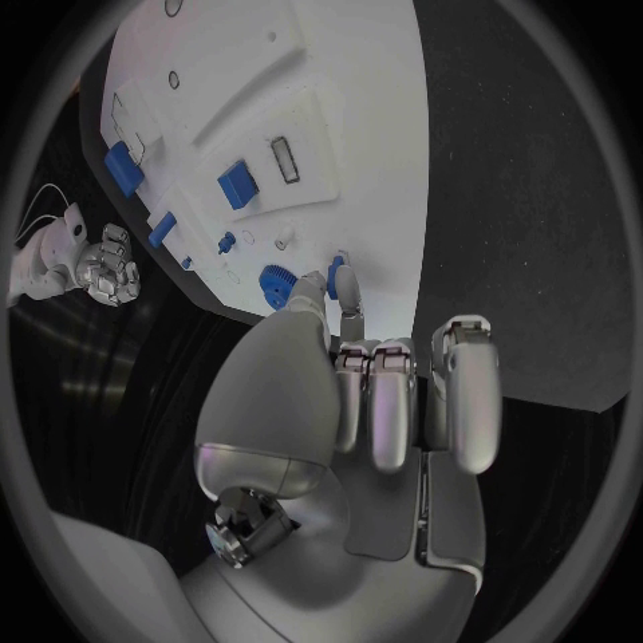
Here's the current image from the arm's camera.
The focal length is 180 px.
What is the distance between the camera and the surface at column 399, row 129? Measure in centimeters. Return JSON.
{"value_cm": 6.3}
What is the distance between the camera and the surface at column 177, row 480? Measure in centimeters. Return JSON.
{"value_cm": 72.4}
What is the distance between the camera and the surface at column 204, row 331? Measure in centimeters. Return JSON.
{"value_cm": 107.7}
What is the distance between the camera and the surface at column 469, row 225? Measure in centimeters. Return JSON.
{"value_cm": 8.3}
